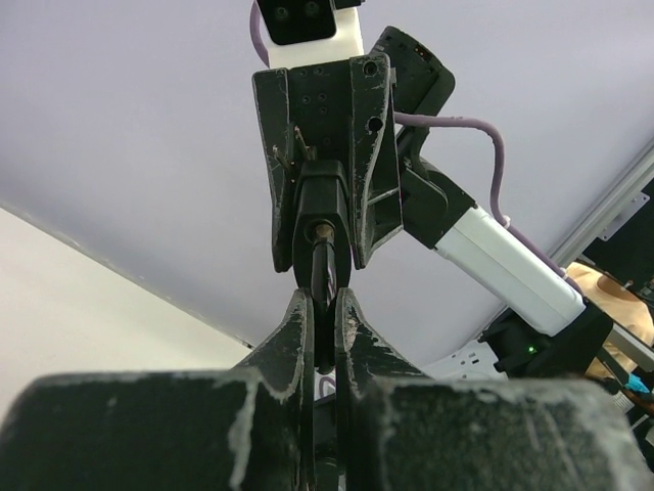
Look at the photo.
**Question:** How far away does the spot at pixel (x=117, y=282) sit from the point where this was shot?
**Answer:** 66 centimetres

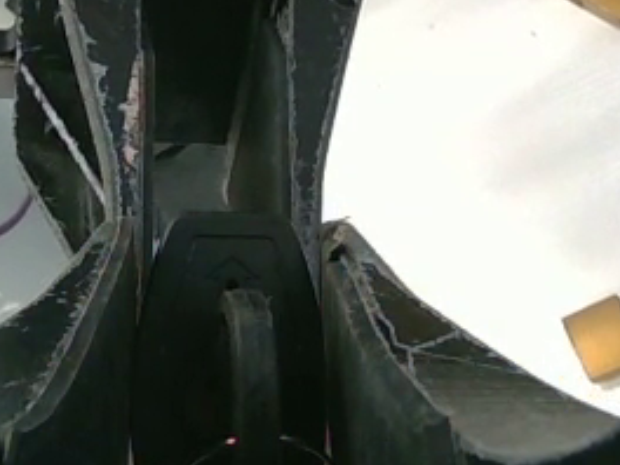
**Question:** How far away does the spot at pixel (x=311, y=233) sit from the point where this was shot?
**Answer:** 16 centimetres

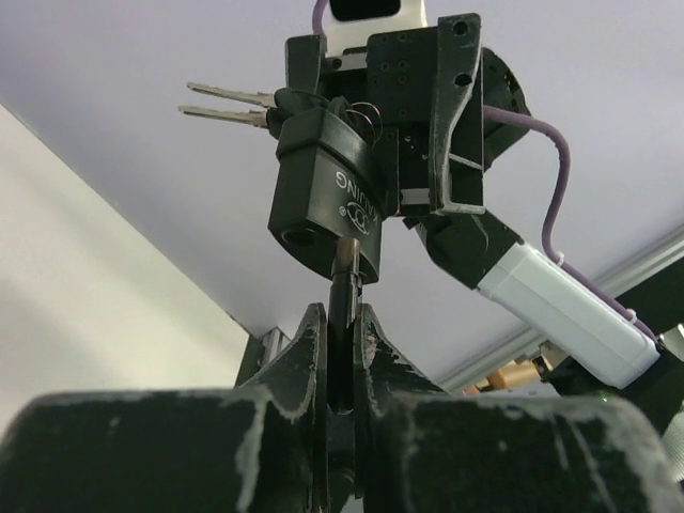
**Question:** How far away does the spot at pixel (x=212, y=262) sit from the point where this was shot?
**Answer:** 68 centimetres

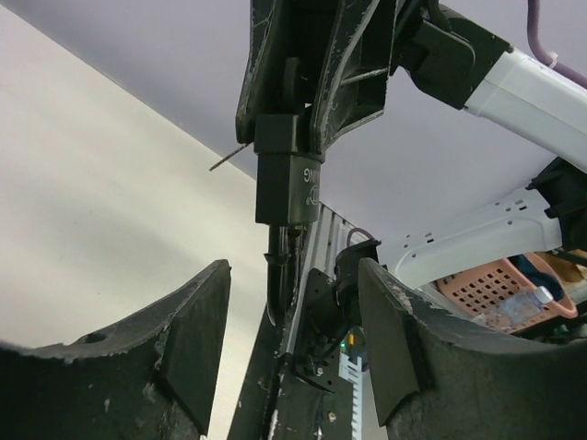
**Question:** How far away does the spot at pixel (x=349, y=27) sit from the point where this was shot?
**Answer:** 16 centimetres

